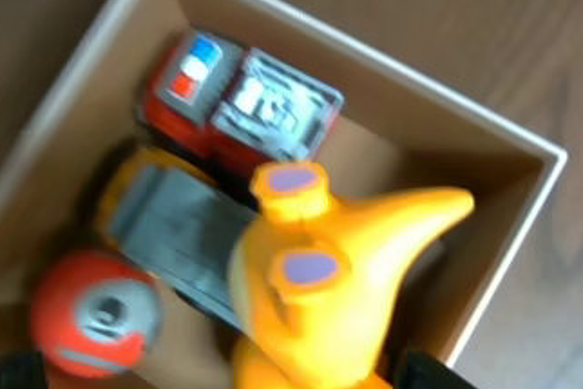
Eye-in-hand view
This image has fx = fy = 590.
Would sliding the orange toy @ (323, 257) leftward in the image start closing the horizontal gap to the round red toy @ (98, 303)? yes
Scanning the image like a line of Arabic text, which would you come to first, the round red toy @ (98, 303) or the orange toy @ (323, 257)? the orange toy
